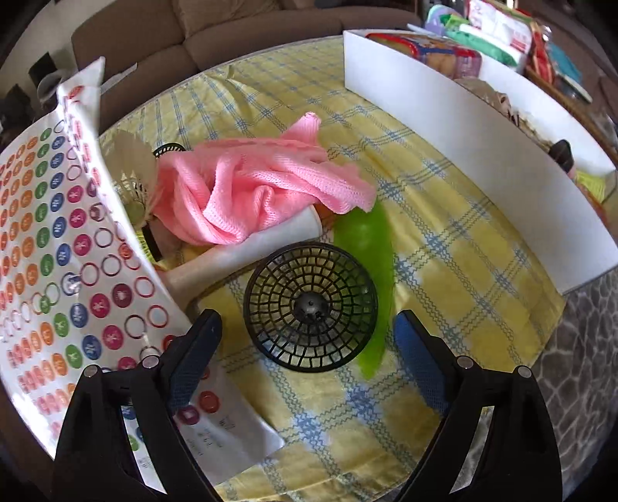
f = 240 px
Point (485, 230) and the pink cloth located at (251, 189): which one is nearer to the camera? Answer in JSON.

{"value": "pink cloth located at (251, 189)"}

What's the straight distance from the pink cloth located at (251, 189) over to the green balloon located at (368, 270) in mm? No need to be exact. Answer in JSON.

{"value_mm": 74}

Kindly provide the distance between point (365, 404) and point (342, 322). (Unit: mm) No need to be exact. Answer in JSON.

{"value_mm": 44}

At what distance from the camera does the green balloon located at (368, 270) appear in mm? No need to be exact. Answer in JSON.

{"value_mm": 126}

point (255, 122) or point (168, 250) nearer to camera
Answer in JSON.

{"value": "point (168, 250)"}

